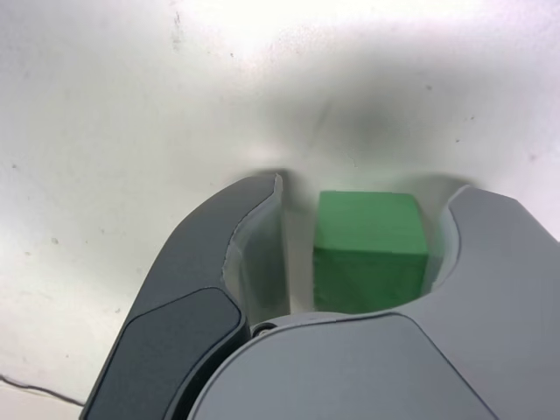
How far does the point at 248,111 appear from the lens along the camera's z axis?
0.138 m

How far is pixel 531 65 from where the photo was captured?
11.3 centimetres

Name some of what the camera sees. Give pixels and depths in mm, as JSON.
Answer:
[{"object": "green cube", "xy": [369, 249], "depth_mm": 114}]

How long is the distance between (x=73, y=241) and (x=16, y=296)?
3.69 inches

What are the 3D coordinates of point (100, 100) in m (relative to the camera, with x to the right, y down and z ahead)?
(-0.076, -0.047, 0.145)

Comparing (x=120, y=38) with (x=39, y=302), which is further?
(x=39, y=302)

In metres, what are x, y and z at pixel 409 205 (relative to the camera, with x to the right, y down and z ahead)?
(0.053, -0.002, 0.137)

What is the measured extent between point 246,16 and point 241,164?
0.059 metres

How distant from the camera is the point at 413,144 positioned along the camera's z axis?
13.5cm

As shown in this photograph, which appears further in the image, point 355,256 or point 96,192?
point 96,192

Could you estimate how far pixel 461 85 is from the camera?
0.392 feet

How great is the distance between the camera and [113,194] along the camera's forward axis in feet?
0.574

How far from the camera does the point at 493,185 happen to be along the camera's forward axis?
0.455ft

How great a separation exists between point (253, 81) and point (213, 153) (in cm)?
3.7

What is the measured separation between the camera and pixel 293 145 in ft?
0.470

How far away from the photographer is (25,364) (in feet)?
1.009

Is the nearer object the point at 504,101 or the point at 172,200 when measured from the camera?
the point at 504,101

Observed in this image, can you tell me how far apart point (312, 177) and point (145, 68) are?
0.081 meters
